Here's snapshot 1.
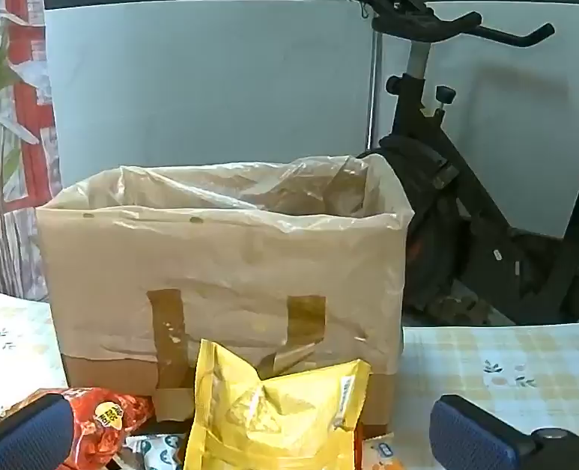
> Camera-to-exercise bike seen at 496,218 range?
4.4 feet
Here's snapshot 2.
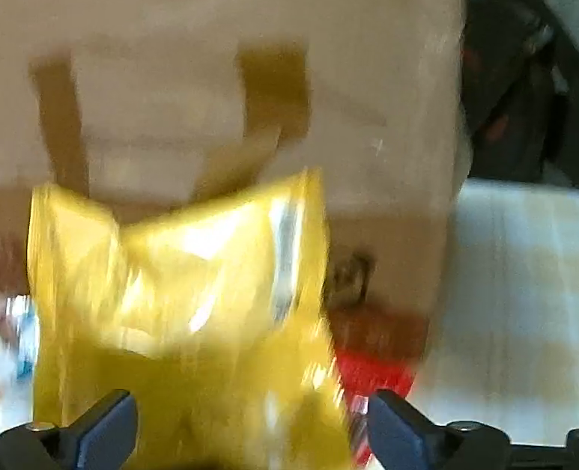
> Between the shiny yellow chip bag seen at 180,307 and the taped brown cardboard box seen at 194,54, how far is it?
0.3 feet
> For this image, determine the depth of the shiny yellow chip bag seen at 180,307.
0.6 feet
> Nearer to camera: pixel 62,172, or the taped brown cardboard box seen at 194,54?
the taped brown cardboard box seen at 194,54
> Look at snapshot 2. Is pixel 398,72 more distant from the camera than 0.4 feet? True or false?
true
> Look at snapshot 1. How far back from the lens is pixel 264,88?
5.3 feet
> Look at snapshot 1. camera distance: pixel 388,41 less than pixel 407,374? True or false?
false
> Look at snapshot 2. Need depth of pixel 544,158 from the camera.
4.1 feet
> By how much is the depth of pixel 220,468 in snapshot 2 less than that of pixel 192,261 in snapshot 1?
0.7 feet
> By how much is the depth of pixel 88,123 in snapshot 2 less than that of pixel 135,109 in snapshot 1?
3.7 feet
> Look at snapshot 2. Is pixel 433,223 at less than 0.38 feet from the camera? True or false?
false
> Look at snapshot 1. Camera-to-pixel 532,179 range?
4.9 feet
